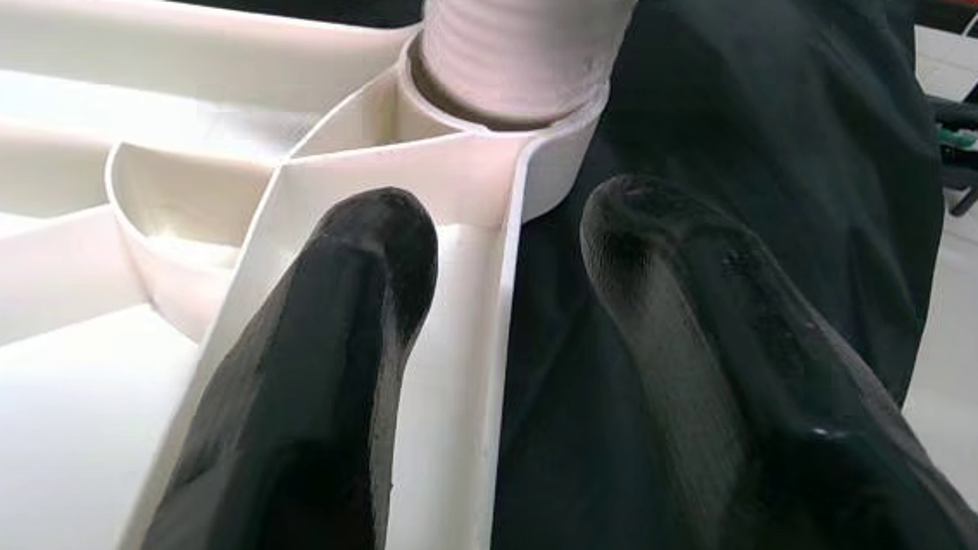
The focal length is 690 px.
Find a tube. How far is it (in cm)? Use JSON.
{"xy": [532, 4], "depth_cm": 13.8}
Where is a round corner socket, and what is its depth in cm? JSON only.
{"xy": [181, 206], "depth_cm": 16.6}
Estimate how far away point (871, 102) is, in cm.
23.6
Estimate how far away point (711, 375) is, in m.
0.063
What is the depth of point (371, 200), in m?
0.095
